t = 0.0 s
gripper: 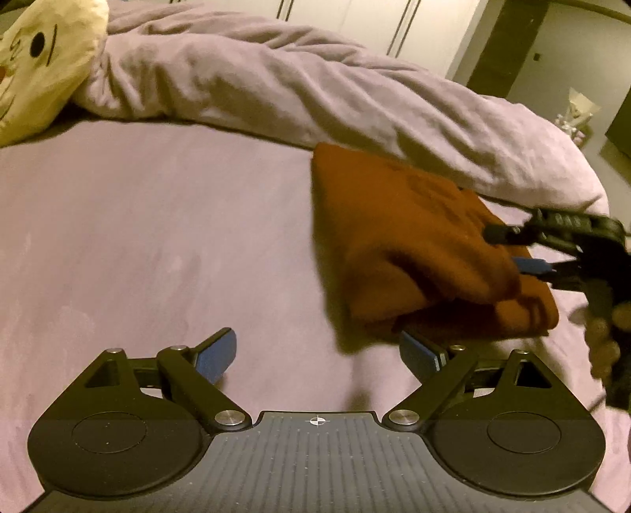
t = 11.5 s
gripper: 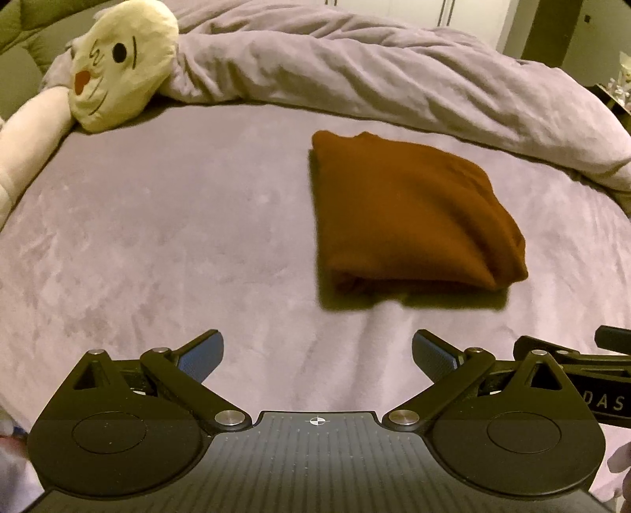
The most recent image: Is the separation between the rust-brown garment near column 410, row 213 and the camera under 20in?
Yep.

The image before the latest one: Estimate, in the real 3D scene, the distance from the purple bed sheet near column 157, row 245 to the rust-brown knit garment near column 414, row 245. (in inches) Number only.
8.1

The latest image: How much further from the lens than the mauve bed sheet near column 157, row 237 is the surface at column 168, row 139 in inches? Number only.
4.7

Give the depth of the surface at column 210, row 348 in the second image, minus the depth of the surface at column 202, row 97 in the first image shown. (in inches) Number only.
-9.5

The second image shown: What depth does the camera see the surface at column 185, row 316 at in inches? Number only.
10.3

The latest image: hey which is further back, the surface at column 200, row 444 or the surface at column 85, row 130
surface at column 85, row 130

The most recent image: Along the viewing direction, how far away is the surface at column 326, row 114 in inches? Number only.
19.4

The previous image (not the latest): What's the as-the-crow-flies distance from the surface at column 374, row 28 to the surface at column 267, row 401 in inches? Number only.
87.4

